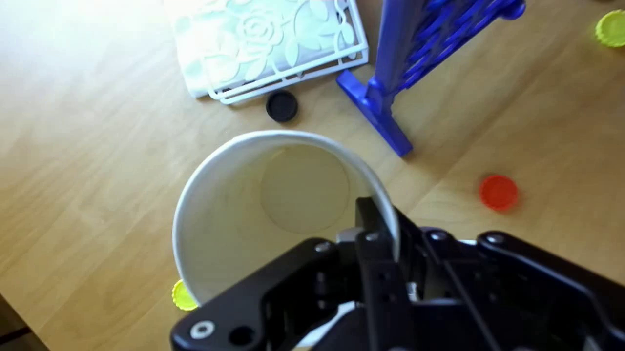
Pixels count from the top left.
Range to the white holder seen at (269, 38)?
0.323 m.
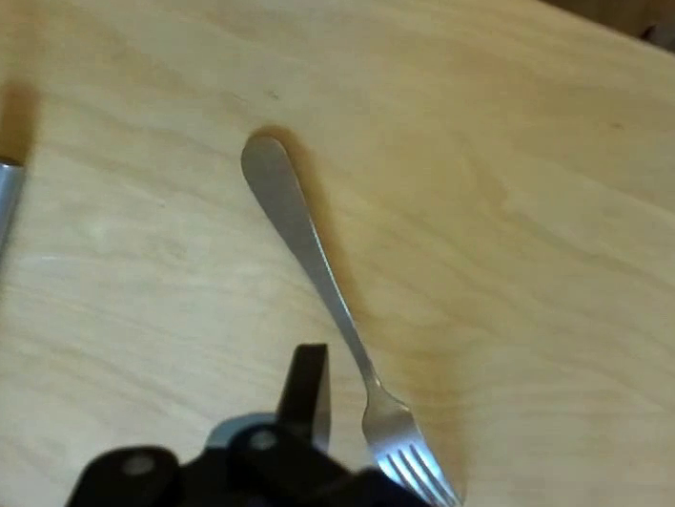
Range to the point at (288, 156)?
0.340 m.
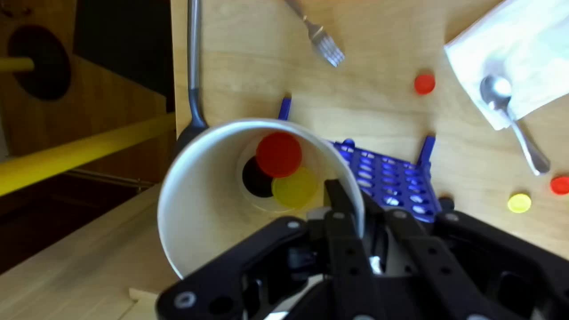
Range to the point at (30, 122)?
1.881 m.
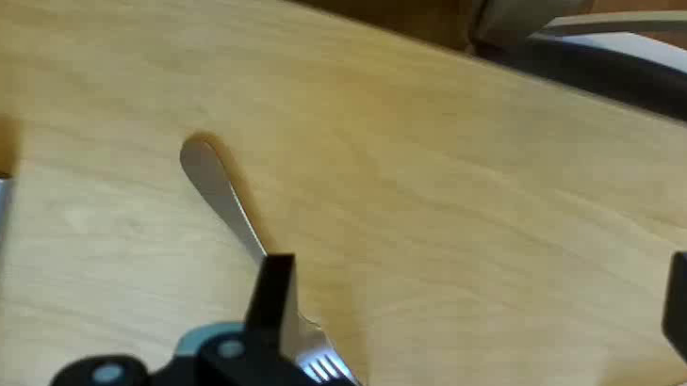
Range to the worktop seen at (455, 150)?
0.436 m.
